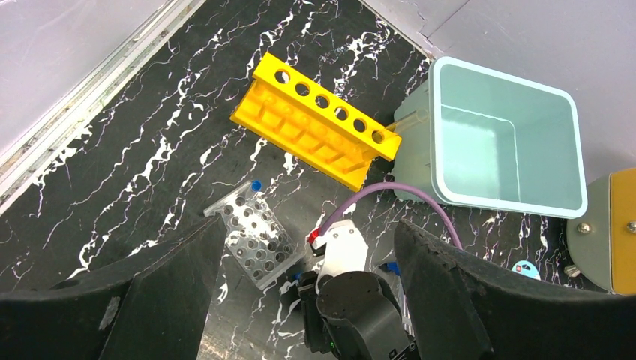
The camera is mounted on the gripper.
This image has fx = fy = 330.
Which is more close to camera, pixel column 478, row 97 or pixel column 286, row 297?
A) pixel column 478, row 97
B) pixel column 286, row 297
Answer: B
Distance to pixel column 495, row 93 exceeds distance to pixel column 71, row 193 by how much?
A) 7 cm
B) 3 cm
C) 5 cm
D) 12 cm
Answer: D
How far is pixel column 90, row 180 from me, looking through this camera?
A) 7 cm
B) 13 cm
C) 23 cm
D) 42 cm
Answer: D
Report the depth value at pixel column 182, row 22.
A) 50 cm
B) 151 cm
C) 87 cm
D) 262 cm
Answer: A
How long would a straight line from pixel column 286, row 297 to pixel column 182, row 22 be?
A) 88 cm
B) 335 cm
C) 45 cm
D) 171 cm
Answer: C
